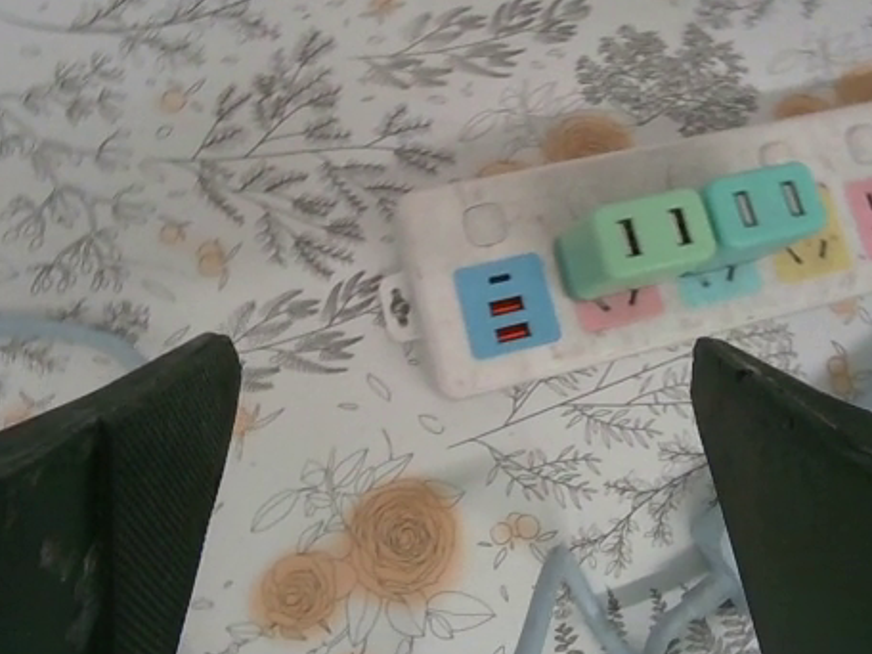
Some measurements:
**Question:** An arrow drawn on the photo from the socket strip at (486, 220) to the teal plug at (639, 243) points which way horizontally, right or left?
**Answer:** Right

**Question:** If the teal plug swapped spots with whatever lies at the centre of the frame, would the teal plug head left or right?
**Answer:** Left

